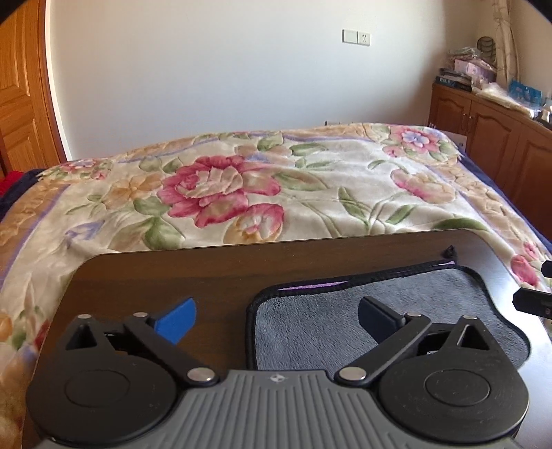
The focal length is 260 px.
Let me know the depth of the counter @ 214,273. 30.0 cm
Report the depth value at the surface at 91,281. 28.3 cm
Judging from the image, how far is the surface at 415,344 from the surface at 139,146? 165.5 cm
Do you have the bed in sight? Yes
